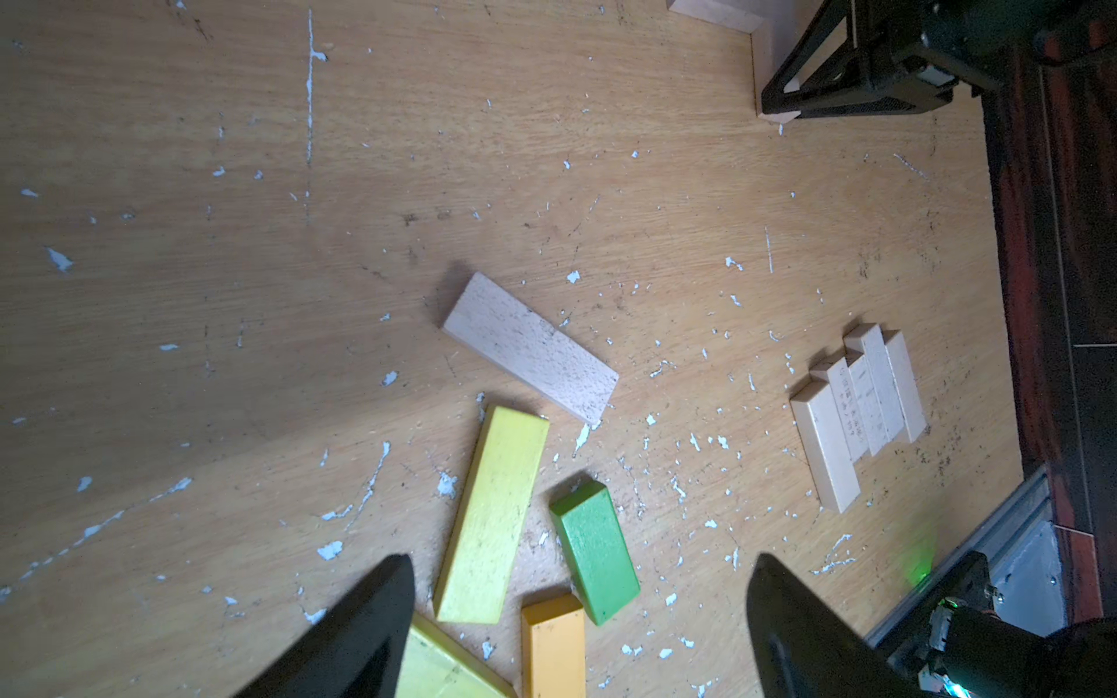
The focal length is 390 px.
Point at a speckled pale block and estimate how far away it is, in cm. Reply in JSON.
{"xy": [532, 348], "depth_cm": 18.9}
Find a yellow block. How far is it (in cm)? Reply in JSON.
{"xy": [493, 514], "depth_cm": 17.9}
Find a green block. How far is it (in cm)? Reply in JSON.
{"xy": [594, 549], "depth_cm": 20.1}
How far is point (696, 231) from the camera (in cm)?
25.4
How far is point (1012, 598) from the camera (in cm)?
44.7
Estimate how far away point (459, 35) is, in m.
0.19
